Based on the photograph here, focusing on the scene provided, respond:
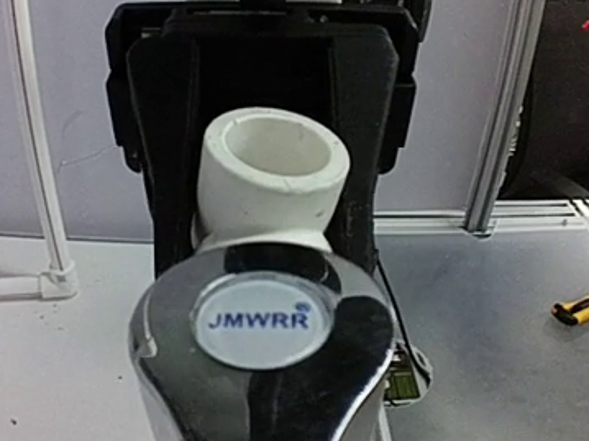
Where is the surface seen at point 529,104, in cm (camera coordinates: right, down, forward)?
(55.5, -26.2, 121.8)

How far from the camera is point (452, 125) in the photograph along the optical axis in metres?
0.748

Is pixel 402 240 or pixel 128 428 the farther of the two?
pixel 402 240

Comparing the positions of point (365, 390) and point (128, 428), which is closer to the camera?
point (365, 390)

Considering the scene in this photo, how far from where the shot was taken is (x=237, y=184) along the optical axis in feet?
0.369

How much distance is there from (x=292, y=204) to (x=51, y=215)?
55.6 centimetres

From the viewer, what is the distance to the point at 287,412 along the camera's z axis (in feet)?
0.218

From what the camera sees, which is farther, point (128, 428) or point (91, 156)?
point (91, 156)

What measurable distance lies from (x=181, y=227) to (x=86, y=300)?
1.983ft

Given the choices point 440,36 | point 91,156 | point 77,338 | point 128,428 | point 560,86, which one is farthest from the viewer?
point 560,86

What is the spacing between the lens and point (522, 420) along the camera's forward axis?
553mm

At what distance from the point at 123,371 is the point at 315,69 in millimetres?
524

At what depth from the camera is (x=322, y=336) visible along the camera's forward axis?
0.241ft

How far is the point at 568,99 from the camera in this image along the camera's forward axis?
1273mm

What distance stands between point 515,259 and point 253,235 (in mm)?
743

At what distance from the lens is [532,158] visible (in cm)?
127.3

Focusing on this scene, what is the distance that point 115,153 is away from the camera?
72.0 cm

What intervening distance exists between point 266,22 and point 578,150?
1.409 m

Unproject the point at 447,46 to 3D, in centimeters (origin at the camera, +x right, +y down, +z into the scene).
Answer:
(19.9, -22.0, 67.9)

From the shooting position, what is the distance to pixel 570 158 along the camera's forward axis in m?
1.333

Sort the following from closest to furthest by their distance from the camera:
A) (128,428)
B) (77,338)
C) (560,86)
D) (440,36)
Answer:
1. (128,428)
2. (77,338)
3. (440,36)
4. (560,86)

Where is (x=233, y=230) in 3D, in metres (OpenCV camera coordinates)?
(-0.013, 0.002, 0.117)

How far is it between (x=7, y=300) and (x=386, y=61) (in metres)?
0.656
